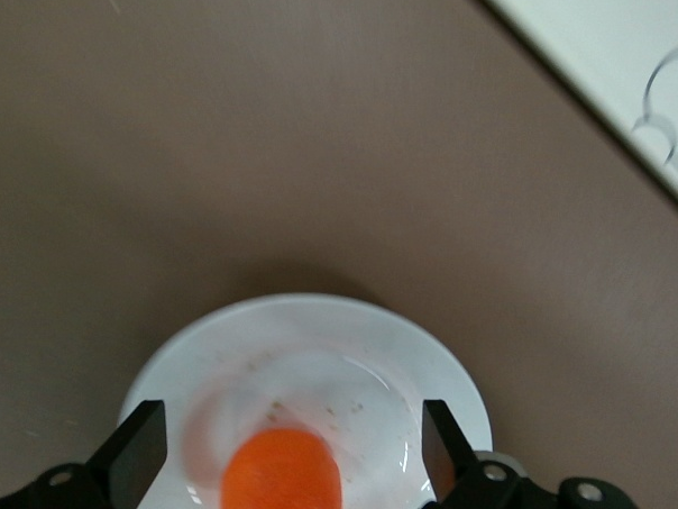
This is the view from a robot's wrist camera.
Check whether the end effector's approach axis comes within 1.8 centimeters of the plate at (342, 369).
no
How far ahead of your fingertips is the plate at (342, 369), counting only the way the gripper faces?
11.7 centimeters
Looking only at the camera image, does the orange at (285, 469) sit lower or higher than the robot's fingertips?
lower
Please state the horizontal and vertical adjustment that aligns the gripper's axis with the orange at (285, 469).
left: 1.2 centimeters / down: 8.0 centimeters
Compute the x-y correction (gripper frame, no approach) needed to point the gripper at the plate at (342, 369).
right: 2.3 centimeters / down: 2.9 centimeters
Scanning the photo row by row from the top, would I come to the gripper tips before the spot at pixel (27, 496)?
yes
